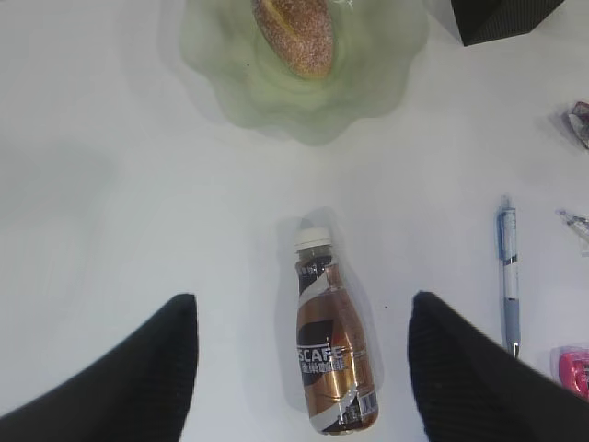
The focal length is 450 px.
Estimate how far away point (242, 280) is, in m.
0.421
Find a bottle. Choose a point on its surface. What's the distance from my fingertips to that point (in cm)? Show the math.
Where the fingertips would meet: pixel (303, 325), depth ≈ 12.0 cm
Bottle: pixel (331, 360), depth ≈ 35.8 cm
Forward = object depth - fingertip depth = 35.8 - 12.0 = 23.8 cm
Right of the fingertips ≈ 2.7 cm
Down from the fingertips ≈ 9.0 cm
Distance = sqrt(forward^2 + right^2 + down^2) = sqrt(23.8^2 + 2.7^2 + 9.0^2) = 25.6 cm
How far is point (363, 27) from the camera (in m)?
0.453
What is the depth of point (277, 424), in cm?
40.5
